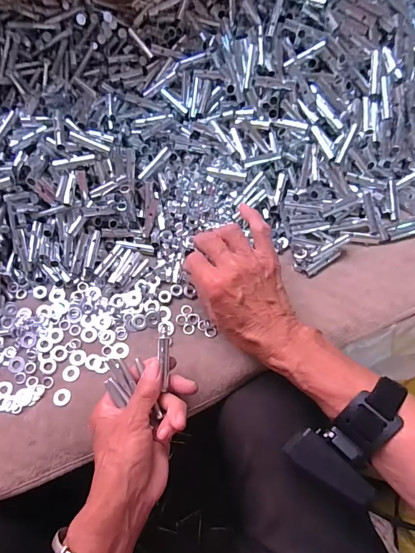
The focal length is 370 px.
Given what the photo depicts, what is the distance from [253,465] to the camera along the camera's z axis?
323 millimetres

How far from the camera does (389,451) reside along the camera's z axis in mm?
263

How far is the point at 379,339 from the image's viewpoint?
41.5cm

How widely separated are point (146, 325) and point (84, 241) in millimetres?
112

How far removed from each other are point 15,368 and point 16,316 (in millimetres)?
56

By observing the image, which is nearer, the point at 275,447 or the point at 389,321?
the point at 275,447

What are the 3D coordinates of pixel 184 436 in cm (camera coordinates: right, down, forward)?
(-4.9, 34.0, 72.9)

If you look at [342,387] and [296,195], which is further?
[296,195]

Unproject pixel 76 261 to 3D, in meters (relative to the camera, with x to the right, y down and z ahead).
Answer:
(-0.140, -0.013, 0.388)

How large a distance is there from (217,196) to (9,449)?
1.090 ft

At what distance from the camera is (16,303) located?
37.5 centimetres

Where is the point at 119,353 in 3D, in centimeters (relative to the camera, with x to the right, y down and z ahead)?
(-8.9, 8.0, 35.6)

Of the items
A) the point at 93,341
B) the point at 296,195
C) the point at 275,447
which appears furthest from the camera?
the point at 296,195

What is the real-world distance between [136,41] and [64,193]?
0.776 ft

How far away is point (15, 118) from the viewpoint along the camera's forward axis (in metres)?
0.400

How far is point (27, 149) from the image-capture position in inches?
15.38

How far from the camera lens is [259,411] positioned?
1.094 feet

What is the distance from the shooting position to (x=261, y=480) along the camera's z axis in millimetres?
320

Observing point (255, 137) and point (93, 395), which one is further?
point (255, 137)

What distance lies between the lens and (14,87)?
0.436 meters

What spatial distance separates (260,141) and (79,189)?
206mm

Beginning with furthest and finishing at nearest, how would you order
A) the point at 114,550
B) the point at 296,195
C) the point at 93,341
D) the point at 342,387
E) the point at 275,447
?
the point at 296,195 → the point at 93,341 → the point at 275,447 → the point at 342,387 → the point at 114,550

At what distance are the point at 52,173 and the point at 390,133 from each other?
1.211 ft
